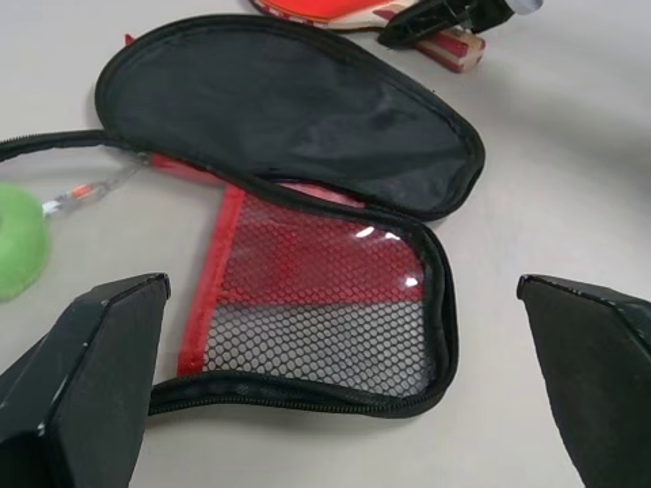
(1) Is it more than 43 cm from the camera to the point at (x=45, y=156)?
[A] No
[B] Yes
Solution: A
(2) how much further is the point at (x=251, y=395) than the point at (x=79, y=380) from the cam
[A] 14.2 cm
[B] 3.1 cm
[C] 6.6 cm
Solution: A
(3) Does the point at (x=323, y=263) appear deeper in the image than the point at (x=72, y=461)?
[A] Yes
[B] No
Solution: A
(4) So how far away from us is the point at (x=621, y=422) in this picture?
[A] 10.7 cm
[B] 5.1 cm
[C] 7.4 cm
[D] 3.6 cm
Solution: C
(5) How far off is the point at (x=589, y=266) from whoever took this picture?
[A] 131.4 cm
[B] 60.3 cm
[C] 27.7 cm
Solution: C
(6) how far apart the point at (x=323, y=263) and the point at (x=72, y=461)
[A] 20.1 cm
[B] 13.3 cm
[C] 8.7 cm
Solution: A
